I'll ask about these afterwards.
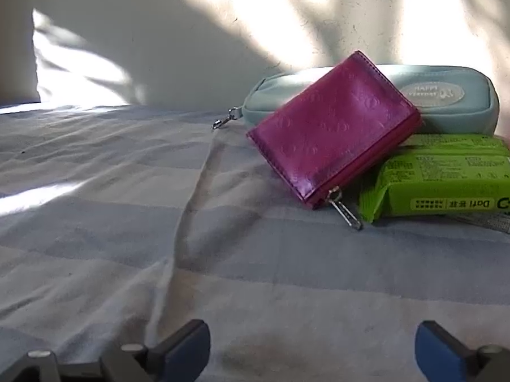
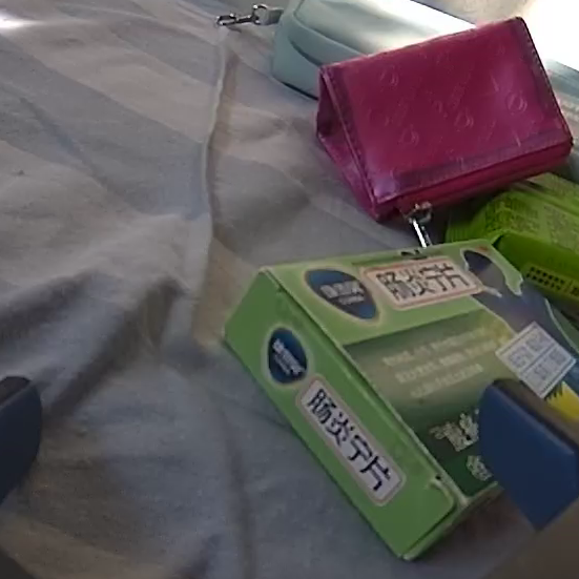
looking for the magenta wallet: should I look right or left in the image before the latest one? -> Right.
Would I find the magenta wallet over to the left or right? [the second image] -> Right.
